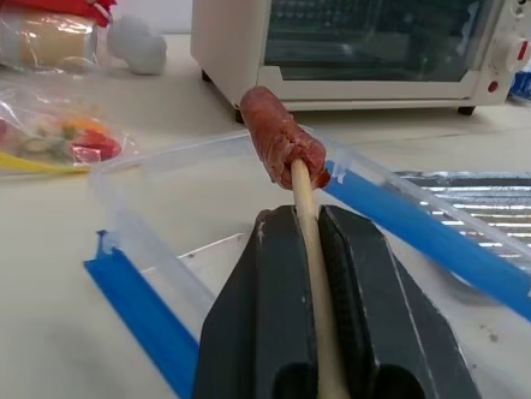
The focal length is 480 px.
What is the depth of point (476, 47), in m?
0.508
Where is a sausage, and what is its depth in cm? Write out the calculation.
Pixel: (281, 142)
Edges: (262, 161), (299, 126)
Size in pixels = sqrt((299 - 262)^2 + (161 - 126)^2) = 51 px
True size ≈ 1.4 cm
Distance = focal length * true size / size in pixels = 480 * 1.4 / 51 = 13.2 cm
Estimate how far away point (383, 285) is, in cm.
6.9
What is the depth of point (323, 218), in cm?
9.0
